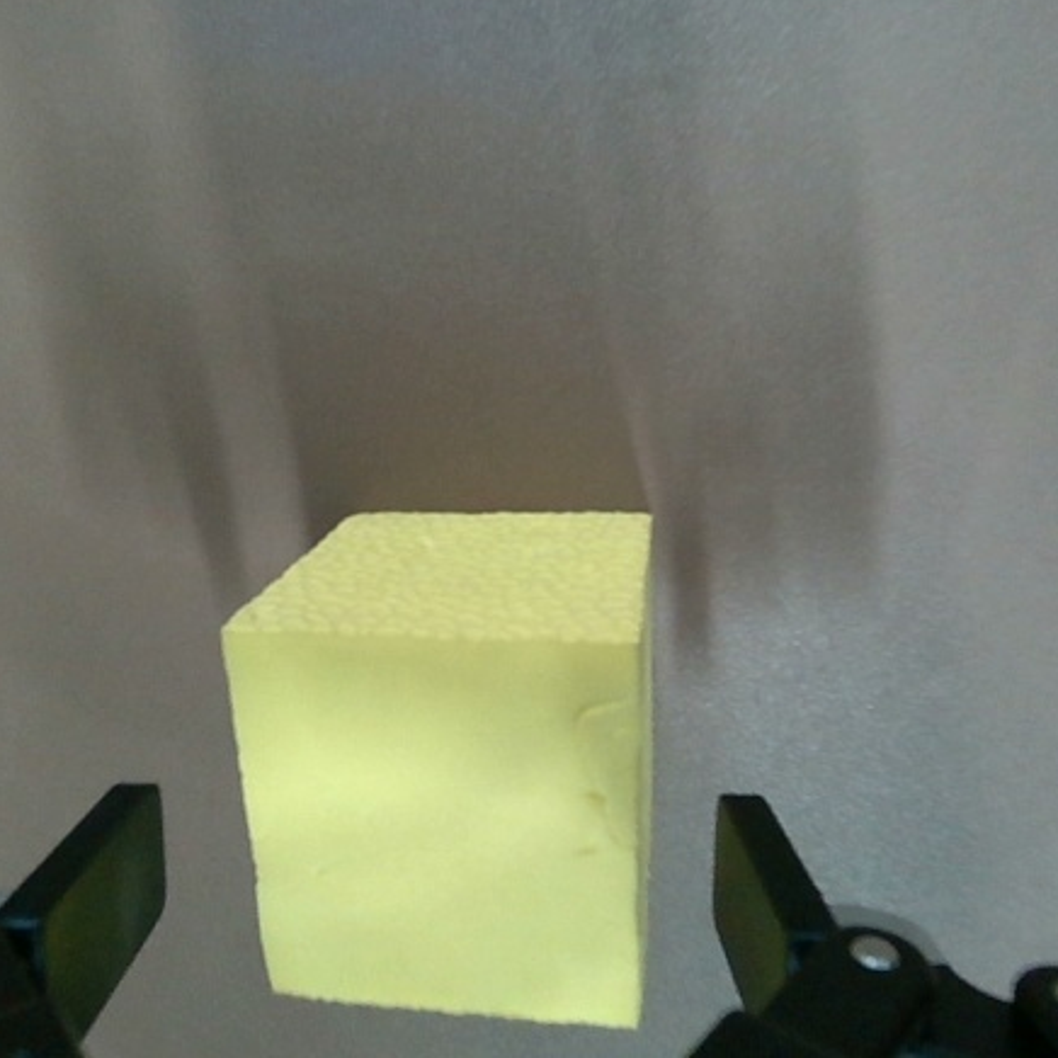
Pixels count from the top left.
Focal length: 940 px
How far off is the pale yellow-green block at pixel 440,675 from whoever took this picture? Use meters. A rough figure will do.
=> 0.13
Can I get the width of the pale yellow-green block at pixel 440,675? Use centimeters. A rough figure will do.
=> 6
